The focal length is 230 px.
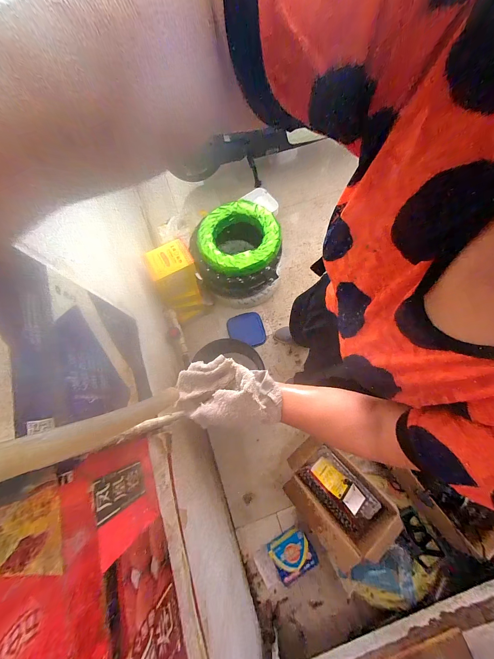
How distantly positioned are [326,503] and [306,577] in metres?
0.519

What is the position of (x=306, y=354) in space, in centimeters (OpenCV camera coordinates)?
(33.5, 14.2, 128.8)

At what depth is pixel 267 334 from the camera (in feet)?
4.386

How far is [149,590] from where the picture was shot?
0.400 meters

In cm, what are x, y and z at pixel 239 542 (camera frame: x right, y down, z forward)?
(-3.3, 98.9, 106.1)

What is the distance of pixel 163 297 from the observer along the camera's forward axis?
109.1cm

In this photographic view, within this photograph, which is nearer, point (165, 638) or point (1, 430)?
point (1, 430)

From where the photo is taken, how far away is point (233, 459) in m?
1.232

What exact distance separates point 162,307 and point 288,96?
1.052m

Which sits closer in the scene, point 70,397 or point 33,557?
point 33,557

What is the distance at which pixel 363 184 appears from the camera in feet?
0.647

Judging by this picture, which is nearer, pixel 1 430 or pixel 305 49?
pixel 305 49

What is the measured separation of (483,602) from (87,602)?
4.258 feet

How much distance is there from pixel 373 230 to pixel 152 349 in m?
1.006

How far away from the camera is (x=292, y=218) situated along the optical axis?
1.755 meters

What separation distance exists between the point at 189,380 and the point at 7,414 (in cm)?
22.9

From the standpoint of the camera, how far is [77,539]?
0.300 meters

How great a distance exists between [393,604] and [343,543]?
0.403 meters

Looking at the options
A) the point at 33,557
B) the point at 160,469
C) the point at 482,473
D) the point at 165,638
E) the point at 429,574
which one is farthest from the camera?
the point at 429,574

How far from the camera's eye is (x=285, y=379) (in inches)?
49.56

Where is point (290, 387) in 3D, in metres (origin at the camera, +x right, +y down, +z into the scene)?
(0.071, 0.097, 0.379)

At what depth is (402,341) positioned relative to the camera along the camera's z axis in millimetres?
215

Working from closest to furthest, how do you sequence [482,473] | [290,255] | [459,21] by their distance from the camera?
[459,21] < [482,473] < [290,255]
